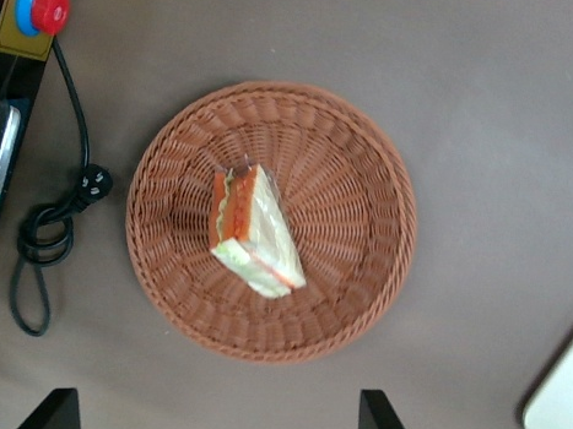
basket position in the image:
341,188
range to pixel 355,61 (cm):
50.1
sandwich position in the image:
253,235
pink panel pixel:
Pink panel not visible
